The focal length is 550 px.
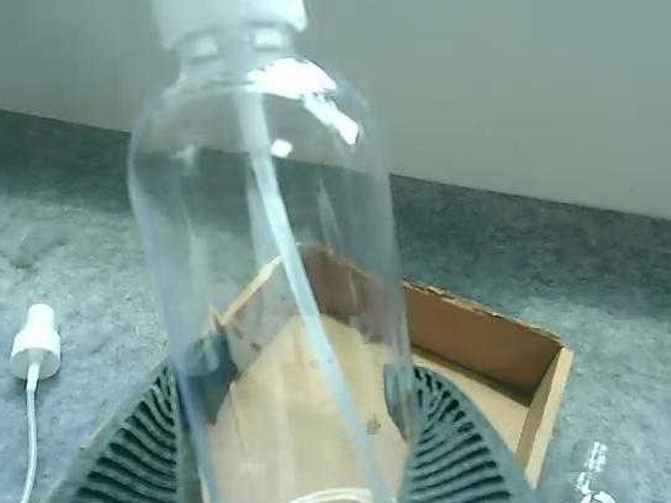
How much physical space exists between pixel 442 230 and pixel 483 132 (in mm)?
81

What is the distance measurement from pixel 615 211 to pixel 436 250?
14.8 centimetres

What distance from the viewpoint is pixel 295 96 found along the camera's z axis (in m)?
0.12

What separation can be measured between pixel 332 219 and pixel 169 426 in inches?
2.29

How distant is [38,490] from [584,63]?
15.18 inches

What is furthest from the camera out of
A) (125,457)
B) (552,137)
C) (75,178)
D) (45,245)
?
(75,178)

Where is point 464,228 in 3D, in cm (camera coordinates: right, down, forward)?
(9.1, -1.6, 39.1)

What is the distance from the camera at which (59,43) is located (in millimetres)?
455

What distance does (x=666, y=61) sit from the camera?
1.136 ft

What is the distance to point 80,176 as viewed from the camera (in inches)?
16.96

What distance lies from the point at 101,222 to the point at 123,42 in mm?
155

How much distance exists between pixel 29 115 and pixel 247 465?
495 mm

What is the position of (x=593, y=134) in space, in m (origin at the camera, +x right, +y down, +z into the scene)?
(0.178, -0.081, 0.385)

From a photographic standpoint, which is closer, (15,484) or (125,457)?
(125,457)

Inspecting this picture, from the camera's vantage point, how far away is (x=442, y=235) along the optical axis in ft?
1.26

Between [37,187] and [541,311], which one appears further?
[37,187]

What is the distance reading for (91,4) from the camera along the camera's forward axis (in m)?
0.43

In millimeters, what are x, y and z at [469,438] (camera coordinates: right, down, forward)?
(29, 40, 118)

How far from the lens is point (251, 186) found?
115 millimetres

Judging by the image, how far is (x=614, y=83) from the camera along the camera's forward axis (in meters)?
0.36

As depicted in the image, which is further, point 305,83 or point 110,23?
point 110,23

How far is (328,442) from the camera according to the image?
4.78 inches

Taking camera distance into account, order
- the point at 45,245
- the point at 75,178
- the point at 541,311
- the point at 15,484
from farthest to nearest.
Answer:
1. the point at 75,178
2. the point at 45,245
3. the point at 541,311
4. the point at 15,484
